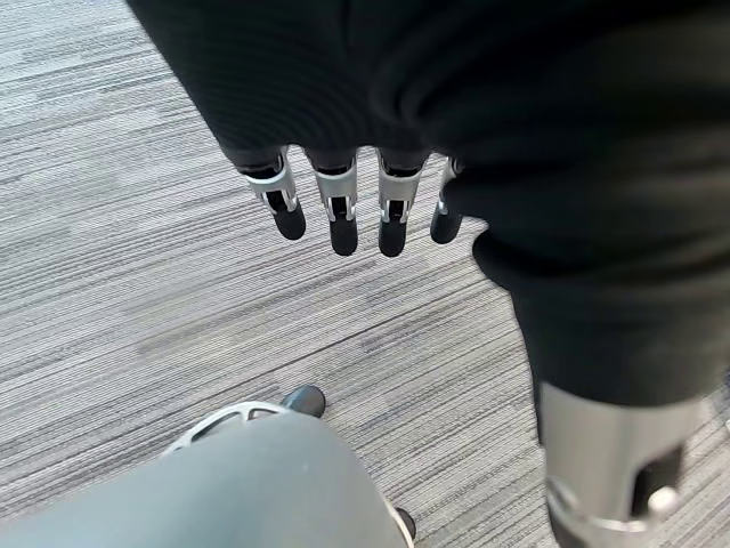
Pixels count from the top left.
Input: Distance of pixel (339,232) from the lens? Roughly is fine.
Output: 8 inches
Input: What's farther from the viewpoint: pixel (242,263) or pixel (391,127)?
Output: pixel (242,263)
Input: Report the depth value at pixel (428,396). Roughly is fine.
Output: 22 inches
